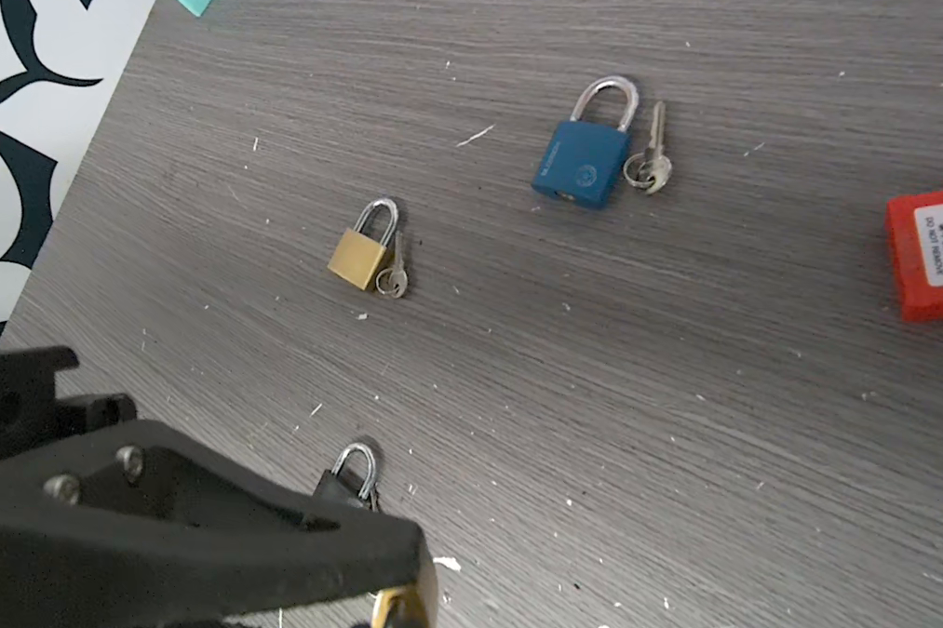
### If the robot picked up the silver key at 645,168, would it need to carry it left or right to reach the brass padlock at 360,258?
Left.

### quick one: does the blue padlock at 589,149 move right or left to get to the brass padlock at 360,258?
Left.

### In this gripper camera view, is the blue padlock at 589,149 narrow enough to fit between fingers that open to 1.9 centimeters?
No.

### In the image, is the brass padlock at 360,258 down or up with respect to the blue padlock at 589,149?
Down.

